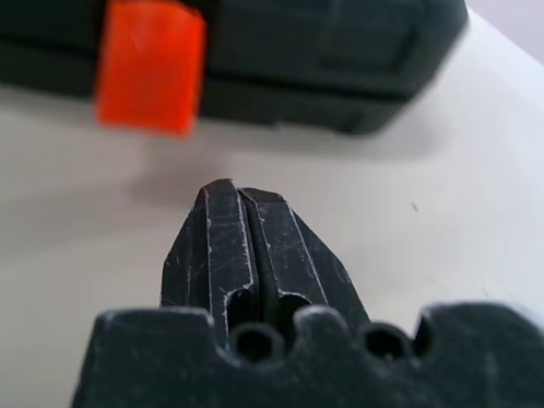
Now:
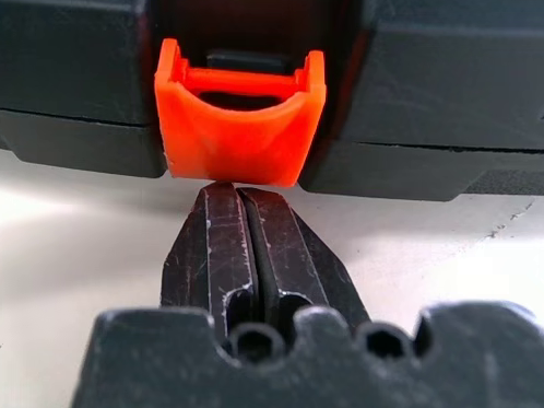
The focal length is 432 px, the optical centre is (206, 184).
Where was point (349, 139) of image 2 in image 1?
[214, 71]
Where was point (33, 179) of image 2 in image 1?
out of view
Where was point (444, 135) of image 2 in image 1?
[267, 72]
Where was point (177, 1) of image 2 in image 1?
out of view
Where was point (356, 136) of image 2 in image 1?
[219, 69]
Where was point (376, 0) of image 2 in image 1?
out of view
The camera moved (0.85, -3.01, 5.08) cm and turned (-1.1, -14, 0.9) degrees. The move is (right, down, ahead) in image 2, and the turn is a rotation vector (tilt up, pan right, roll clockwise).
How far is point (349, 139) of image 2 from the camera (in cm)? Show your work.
Match in image 1: (214, 71)
Lens distortion: small
Without the rotation = (214, 71) rotated by (1.1, 14, -0.9) degrees = (321, 57)
Disparity in y = 57 - 139 = -82 px
Pixels from centre = 57 - 184 = -127 px
Depth = (focal length * move down - pixels from centre * move ahead) / disparity = (432 * (-3.01) - (-127) * 5.08) / (-82) = (-1300.32 - (-645.16)) / (-82) = -655.16 / (-82) = 8.0 cm
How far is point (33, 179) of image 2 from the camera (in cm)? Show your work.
Match in image 1: out of view, so can't triangulate
Estimated depth: about 11.8 cm
